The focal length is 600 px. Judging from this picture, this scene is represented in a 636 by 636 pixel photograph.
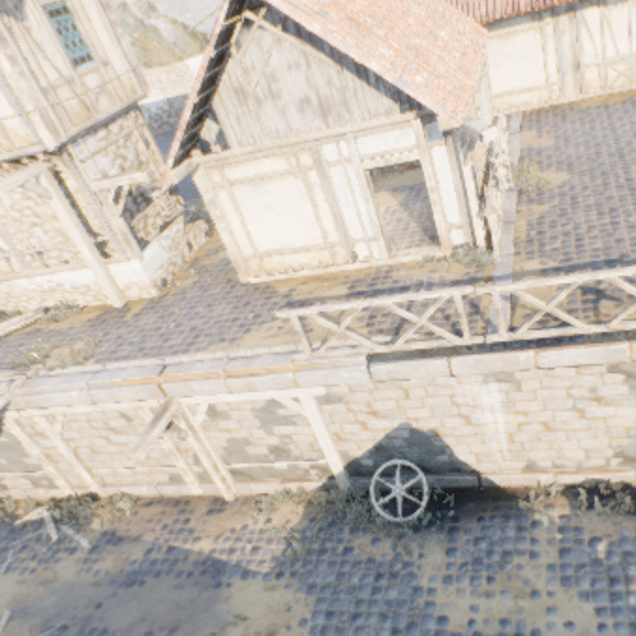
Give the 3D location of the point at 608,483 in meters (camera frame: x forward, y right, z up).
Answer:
(10.27, 5.34, -3.03)

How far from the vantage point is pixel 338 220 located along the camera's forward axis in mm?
13072

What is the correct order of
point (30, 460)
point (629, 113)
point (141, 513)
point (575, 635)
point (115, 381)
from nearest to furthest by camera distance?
point (575, 635) < point (115, 381) < point (141, 513) < point (30, 460) < point (629, 113)

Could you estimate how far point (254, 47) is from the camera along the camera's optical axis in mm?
11463

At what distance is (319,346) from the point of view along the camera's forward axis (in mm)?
11368

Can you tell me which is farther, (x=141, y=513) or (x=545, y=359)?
(x=141, y=513)

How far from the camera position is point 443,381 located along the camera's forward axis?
10238 mm

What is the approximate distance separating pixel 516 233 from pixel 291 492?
24.3 feet

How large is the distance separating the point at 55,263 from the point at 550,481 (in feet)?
43.1

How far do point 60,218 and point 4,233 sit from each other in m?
2.35

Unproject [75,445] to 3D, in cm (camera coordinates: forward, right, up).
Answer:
(1436, -534, -291)

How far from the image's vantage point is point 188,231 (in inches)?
685

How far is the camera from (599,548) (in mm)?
9495

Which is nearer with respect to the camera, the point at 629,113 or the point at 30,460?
the point at 30,460

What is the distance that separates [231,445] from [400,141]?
709 cm

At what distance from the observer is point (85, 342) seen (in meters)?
14.7

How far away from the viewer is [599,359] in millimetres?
8922

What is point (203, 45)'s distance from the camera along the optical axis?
35.7 meters

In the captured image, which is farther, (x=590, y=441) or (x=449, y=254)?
(x=449, y=254)

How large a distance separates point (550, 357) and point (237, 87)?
7766 mm

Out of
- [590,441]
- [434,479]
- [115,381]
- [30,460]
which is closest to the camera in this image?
[590,441]

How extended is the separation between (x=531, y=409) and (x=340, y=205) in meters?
5.86

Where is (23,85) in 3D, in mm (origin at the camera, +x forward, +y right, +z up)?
(13141, -5759, 4624)
